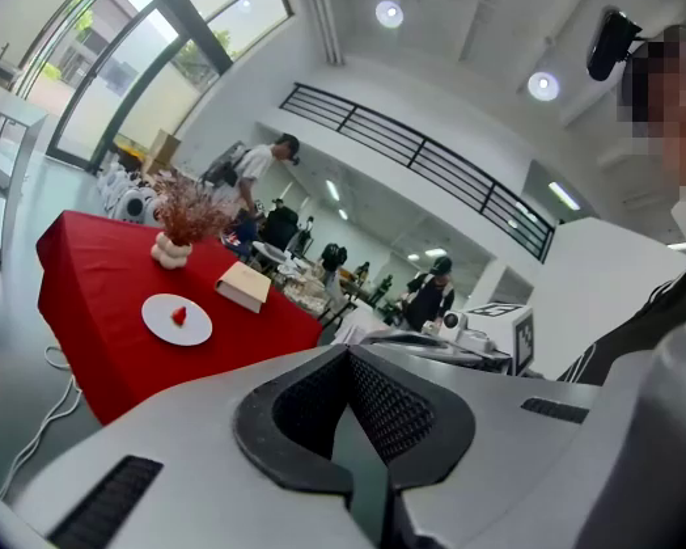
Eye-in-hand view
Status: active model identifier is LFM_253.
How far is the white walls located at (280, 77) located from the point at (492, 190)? 4.70 m
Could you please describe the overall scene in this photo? The photo shows a tilted view of a bright indoor space with a railed upper level and several people among cluttered work areas. In front is a cloth-covered table holding a plate, a book-like object and a vase of dried flowers. Part of a gripper fills the bottom of the view.
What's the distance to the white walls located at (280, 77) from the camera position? 2.75 m
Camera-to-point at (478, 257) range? 3.34 m
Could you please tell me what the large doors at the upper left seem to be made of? They seem to be made of glass panels set in dark frames.
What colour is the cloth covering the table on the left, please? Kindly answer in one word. Red
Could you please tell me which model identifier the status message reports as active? The active model identifier is LFM_253.
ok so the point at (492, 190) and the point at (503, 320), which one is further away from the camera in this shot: The point at (492, 190)
